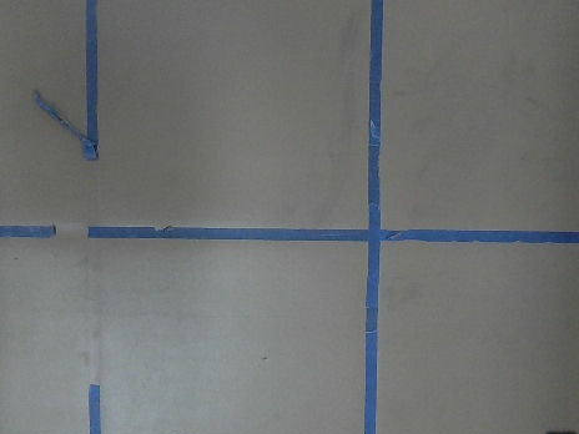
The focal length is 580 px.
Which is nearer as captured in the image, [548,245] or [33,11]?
[548,245]

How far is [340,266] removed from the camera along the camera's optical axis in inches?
19.65

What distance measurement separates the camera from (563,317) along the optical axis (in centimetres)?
48.2

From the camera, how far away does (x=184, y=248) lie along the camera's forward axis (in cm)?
51.1

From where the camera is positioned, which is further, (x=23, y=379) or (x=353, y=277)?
(x=23, y=379)

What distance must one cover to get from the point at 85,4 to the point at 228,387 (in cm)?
35.3

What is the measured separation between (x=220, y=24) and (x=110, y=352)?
0.301m

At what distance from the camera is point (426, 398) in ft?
1.627

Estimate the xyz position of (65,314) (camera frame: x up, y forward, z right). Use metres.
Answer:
(-0.087, 0.523, -0.198)

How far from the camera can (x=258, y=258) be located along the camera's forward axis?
19.90 inches

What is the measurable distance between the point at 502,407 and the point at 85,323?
0.373m

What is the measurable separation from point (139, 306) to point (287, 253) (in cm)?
13.9

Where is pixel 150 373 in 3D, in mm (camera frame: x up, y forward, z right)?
(-139, 518, -123)

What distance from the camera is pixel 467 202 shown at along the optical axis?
0.486 meters

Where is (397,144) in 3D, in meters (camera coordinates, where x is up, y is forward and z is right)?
(0.062, 0.490, 0.091)

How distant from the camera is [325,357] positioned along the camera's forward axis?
0.503 metres

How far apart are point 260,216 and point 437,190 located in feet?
0.503

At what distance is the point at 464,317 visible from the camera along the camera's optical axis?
19.30 inches

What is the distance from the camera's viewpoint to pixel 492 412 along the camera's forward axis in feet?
1.610

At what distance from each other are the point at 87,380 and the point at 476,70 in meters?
0.432
